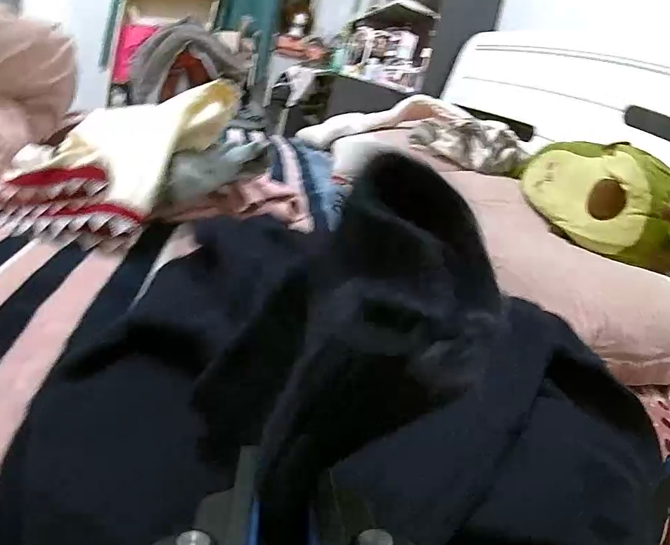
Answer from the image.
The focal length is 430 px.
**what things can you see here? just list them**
dark clothing, pillows, a plush toy, bedding, a headboard, piled clothes, shelves

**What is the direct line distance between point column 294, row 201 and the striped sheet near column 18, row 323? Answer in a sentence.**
The distance is about 0.434 m.

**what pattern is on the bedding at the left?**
dark navy and pink stripes

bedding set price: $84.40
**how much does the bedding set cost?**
the bedding set costs $84.40.

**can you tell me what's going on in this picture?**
a gripper is at a dark piece of clothing on a messy bed, with pillows, a plush toy and other clothes around it.

